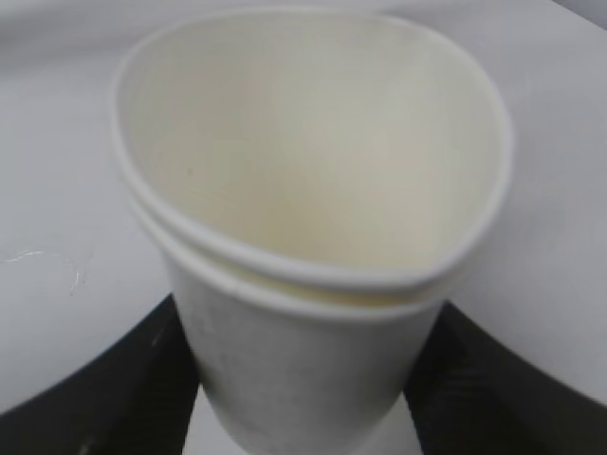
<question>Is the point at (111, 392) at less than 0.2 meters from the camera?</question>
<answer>yes</answer>
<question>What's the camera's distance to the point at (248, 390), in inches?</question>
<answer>3.6</answer>
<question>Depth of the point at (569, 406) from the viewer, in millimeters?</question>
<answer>67</answer>
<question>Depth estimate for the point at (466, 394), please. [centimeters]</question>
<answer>7.8</answer>
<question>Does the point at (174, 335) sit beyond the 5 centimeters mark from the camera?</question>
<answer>yes</answer>
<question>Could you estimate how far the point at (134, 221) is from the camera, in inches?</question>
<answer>9.3</answer>
